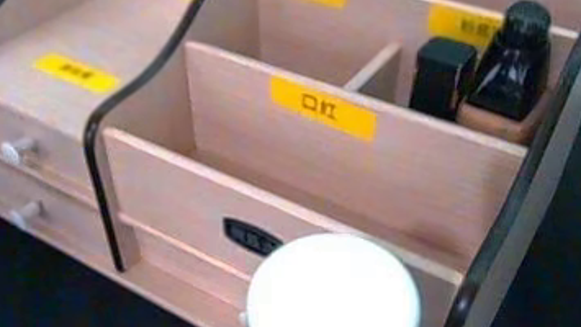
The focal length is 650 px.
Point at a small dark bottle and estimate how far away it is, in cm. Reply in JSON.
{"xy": [514, 67], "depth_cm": 23.9}
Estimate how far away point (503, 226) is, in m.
0.213
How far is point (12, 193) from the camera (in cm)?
34.3
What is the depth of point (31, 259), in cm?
33.4
